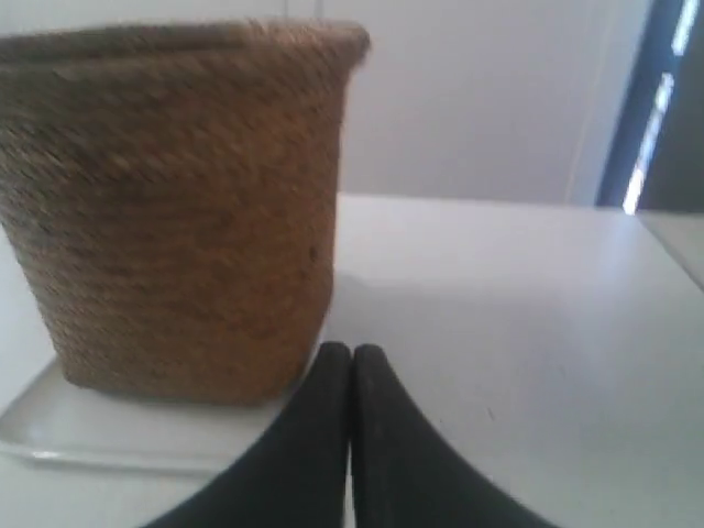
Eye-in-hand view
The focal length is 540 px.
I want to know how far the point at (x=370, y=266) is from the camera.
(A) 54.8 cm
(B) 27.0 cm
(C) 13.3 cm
(A) 54.8 cm
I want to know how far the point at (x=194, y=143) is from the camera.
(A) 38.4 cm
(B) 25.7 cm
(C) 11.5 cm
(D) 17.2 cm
(B) 25.7 cm
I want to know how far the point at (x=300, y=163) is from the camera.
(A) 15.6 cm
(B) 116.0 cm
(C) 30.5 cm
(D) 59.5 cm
(C) 30.5 cm
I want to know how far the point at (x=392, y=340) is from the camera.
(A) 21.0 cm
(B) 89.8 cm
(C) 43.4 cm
(C) 43.4 cm
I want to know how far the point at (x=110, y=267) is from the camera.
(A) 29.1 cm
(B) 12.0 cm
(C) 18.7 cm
(A) 29.1 cm
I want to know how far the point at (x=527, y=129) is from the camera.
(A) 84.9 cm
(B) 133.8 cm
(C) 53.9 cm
(A) 84.9 cm
